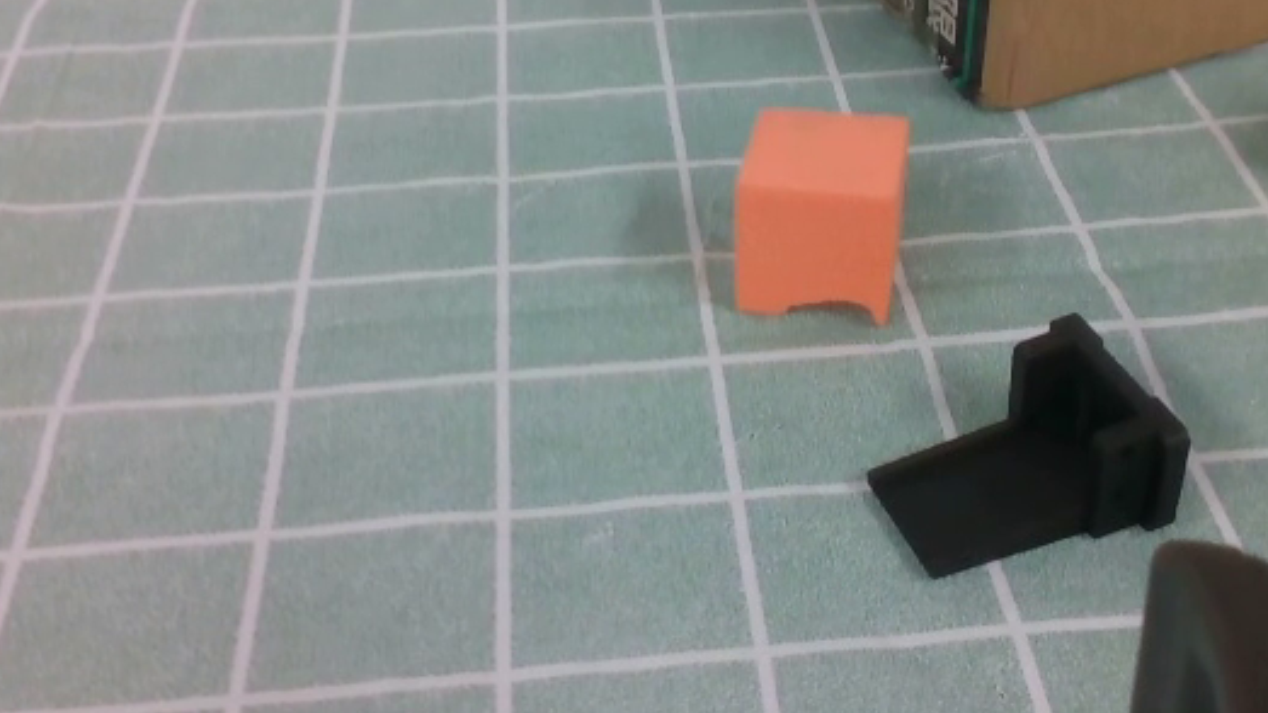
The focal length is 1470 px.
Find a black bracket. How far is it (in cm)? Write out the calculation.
Pixel: (1034, 445)
Edges: (928, 574), (1144, 390)
Size in the image = sqrt((1144 - 928)^2 + (574 - 390)^2) = 284 px
Physical size: about 5.5 cm
Distance = focal length * physical size / size in the image = 1470 * 5.5 / 284 = 28.5 cm
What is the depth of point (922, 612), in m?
0.282
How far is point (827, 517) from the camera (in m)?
0.300
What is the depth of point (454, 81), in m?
0.433
